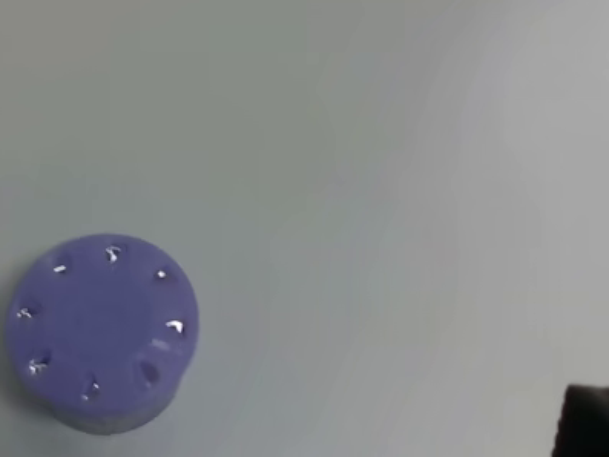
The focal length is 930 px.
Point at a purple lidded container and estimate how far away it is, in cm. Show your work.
Location: (102, 333)
Opposite edges: (14, 289), (186, 371)
Span in the image = √((186 - 14)² + (371 - 289)²) = 191 px
Real span ≈ 7.5 cm
Depth = focal length × real span / span in the image = 930 × 7.5 / 191 = 36.5 cm
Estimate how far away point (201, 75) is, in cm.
49.0
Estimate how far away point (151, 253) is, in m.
0.380
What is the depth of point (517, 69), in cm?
50.5
